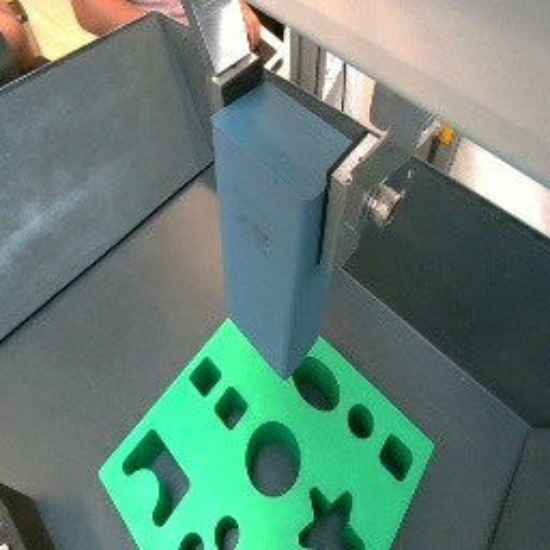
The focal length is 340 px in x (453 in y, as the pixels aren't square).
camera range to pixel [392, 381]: 0.401 meters
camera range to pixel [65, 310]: 0.459 meters
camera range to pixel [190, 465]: 0.314 meters
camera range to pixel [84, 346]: 0.431 meters
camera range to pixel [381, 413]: 0.334 meters
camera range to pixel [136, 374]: 0.412 meters
